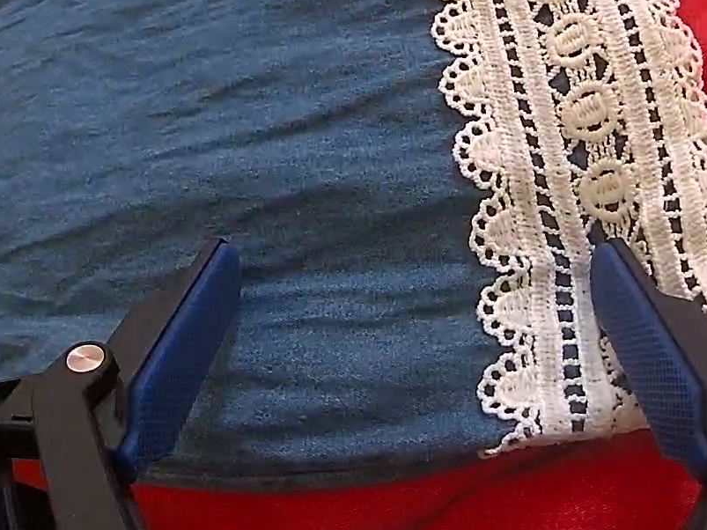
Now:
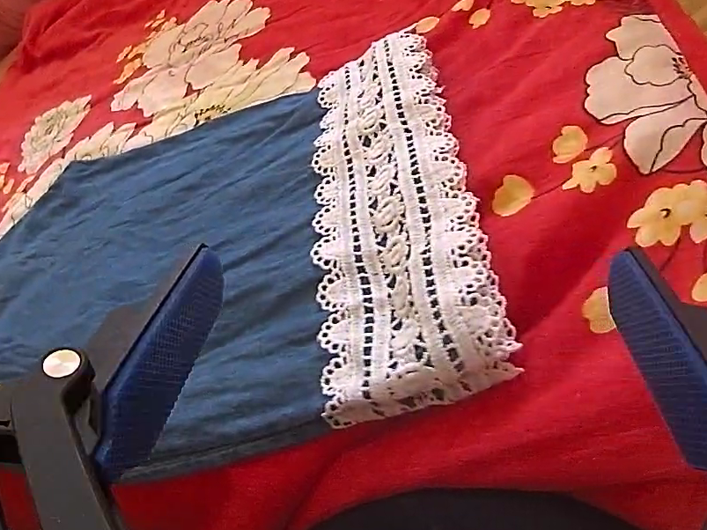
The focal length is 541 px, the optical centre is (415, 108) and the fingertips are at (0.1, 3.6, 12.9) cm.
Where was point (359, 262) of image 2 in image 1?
[541, 187]
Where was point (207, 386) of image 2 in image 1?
[247, 369]
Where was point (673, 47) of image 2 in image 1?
out of view
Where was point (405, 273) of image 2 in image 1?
[635, 235]
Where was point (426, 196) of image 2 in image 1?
[655, 89]
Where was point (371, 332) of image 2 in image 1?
[570, 320]
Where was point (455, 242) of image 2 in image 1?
out of view
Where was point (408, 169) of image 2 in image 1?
[621, 32]
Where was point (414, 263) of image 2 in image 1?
[654, 224]
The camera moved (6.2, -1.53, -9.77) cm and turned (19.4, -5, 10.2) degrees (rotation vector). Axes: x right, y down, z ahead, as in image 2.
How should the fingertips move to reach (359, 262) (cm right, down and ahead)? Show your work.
In image 1: (541, 187)
Lens distortion: small
Corrected for the turn = (541, 187) rotated by (-19.4, 5, -10.2) degrees = (641, 363)
Disparity in x = 641 - 359 = 282 px
Pixels from centre = 641 - 415 = 226 px
Depth = (focal length · move right - pixels from centre · move ahead) / disparity = (541 · 6.2 - 226 · (-9.77)) / 282 = (3354.2 - (-2208.02)) / 282 = 5562.22 / 282 = 19.7 cm
Right of the camera ≈ -2.1 cm
Down from the camera ≈ 5.8 cm
From the fingertips = (right, down, depth) - fingertips = (-2.1, 5.8, 19.7) - (0.1, 3.6, 12.9) = (-2.2, 2.2, 6.8) cm
Between the fingers? no
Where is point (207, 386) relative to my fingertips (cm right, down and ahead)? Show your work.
In image 1: (247, 369)
Lens distortion: too large to triangulate
Depth by eye ≈ 18.2 cm
Right of the camera ≈ -8.2 cm
Down from the camera ≈ 11.0 cm
From the fingertips = (right, down, depth) - fingertips = (-8.2, 11.0, 18.2) - (0.1, 3.6, 12.9) = (-8.3, 7.4, 5.3) cm
Between the fingers? no
